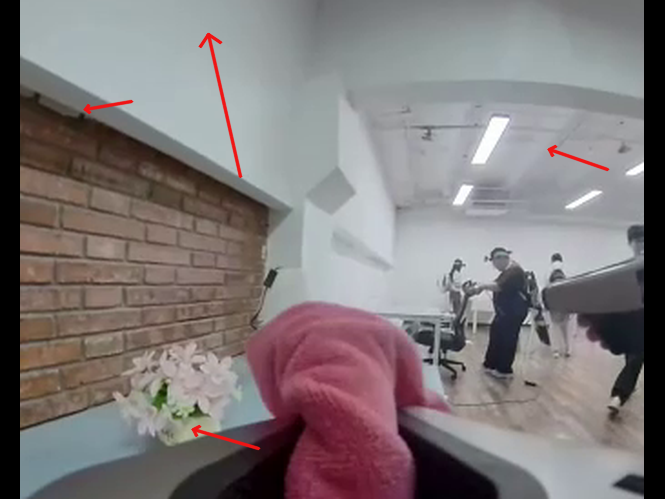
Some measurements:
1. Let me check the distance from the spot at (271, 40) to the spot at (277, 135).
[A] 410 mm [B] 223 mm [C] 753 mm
A
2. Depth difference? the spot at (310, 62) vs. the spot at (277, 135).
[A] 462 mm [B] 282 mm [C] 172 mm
B
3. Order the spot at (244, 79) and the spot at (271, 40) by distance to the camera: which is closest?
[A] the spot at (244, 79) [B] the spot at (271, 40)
A
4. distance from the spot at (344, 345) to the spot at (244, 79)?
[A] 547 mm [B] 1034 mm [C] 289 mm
B
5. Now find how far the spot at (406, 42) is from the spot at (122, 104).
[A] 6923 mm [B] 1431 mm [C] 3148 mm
B
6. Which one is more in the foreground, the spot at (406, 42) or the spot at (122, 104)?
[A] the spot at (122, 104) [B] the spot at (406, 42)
A
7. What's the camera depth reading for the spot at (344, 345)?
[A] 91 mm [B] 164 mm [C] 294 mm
A
